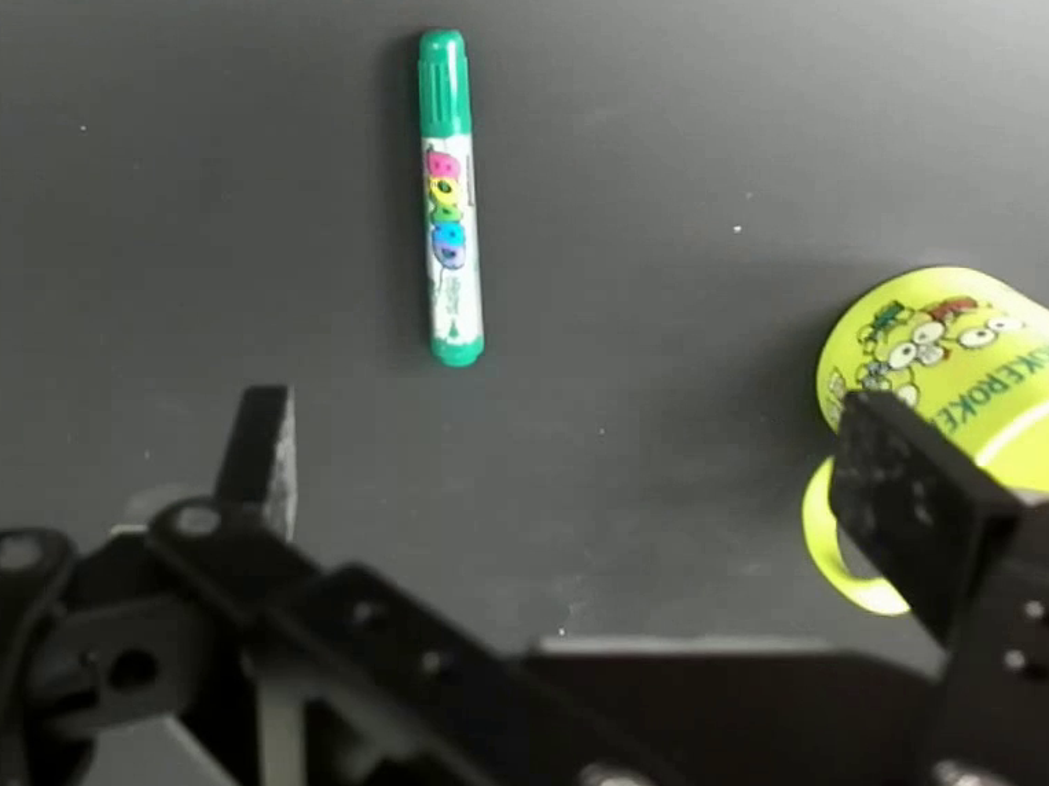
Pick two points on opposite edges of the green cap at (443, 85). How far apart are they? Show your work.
True size ≈ 3.4 cm
Edges: (439, 30), (447, 136)
Size in pixels = √((447 - 439)² + (136 - 30)²) = 106 px
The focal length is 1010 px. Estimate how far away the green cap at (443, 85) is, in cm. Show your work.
Distance from the camera = focal length · true size / size in pixels = 1010 · 3.4 / 106 = 32.4 cm
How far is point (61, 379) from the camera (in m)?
0.384
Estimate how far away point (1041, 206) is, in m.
0.379
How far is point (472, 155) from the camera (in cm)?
35.7
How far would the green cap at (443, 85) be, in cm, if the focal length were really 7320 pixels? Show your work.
Distance from the camera = focal length · true size / size in pixels = 7320 · 3.4 / 106 = 234.8 cm
